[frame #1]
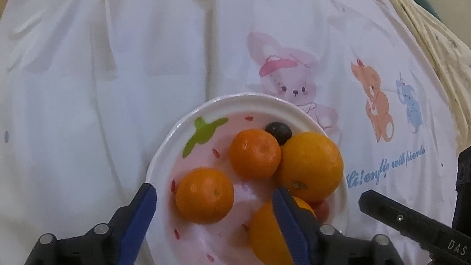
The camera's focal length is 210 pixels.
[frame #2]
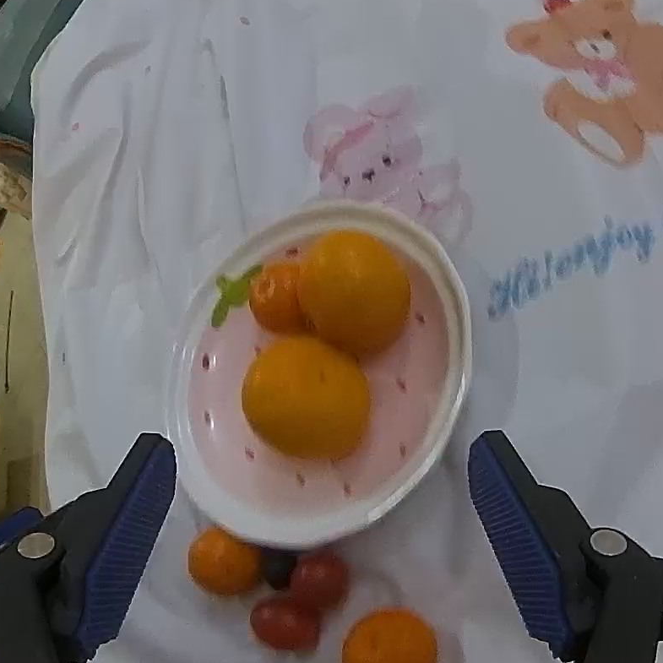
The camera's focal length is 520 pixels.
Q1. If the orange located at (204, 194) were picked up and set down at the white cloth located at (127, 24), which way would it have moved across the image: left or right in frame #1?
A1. left

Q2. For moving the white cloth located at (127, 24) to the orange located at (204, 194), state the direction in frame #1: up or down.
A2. down

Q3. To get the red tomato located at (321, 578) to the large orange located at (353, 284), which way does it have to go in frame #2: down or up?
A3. up

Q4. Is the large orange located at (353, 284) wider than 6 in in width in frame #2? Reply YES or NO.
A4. NO

